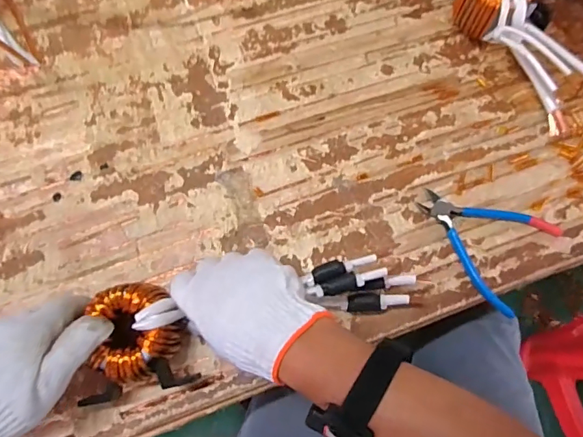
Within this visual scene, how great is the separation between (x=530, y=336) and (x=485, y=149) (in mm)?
848

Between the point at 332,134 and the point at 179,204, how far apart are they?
0.635 feet

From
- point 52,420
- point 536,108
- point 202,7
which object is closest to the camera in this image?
point 52,420

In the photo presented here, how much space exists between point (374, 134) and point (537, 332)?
3.030 ft

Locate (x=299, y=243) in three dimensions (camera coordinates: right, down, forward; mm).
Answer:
(10, 26, 494)

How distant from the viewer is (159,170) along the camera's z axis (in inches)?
20.91

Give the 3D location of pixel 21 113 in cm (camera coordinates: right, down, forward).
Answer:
(-32.0, -12.7, 56.0)

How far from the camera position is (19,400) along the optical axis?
0.356m

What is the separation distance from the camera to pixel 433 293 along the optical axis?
0.471m

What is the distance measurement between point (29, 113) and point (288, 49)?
1.059 feet

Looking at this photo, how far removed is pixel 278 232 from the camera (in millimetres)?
499

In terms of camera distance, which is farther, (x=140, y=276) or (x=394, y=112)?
(x=394, y=112)

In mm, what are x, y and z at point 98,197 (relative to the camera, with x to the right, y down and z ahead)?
(-213, -25, 520)

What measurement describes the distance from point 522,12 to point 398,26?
0.488ft

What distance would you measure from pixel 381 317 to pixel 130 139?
1.146 feet

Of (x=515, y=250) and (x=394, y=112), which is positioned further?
(x=394, y=112)

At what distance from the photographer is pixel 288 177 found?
522 mm

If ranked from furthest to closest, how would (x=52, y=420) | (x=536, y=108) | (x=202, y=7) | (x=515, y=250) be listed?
(x=202, y=7), (x=536, y=108), (x=515, y=250), (x=52, y=420)

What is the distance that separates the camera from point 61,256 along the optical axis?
0.497 meters

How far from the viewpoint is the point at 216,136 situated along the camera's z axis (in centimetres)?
54.4

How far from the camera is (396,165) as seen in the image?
0.523 metres

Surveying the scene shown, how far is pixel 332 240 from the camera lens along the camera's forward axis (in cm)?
49.4

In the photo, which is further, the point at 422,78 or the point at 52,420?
the point at 422,78
